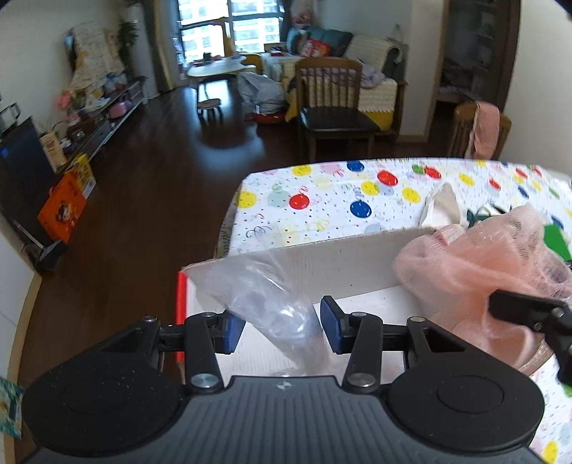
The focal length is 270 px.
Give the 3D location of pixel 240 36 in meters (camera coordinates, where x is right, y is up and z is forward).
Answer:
(-0.736, 3.463, 3.618)

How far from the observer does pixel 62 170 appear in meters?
1.501

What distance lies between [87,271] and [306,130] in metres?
1.502

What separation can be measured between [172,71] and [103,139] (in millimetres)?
2263

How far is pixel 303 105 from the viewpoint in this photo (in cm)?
163.7

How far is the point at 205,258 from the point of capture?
1294 millimetres

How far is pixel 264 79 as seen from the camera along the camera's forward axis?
2.061m

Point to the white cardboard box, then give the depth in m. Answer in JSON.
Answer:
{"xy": [340, 261], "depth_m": 0.279}

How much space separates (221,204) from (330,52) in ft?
6.942

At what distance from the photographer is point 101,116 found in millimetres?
2188

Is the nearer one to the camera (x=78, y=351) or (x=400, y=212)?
(x=400, y=212)

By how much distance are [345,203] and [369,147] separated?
1.183 metres

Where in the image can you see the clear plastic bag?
[272, 303]

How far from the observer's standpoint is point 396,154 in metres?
1.892

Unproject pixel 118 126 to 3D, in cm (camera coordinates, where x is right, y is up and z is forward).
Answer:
(-192.0, 129.9, 250.4)

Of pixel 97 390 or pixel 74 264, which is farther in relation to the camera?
pixel 74 264

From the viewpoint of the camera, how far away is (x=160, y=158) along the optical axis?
2.070m

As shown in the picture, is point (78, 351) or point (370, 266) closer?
point (370, 266)

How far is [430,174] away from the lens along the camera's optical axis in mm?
520

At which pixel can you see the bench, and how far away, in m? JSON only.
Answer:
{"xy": [322, 203], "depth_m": 0.462}
